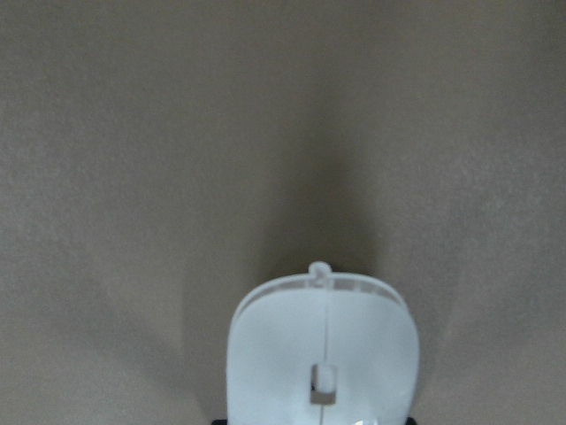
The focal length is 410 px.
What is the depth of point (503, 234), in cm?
12.7
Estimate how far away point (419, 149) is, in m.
0.111
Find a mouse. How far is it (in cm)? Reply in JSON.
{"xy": [323, 353], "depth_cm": 12.2}
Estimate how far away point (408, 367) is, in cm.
13.2
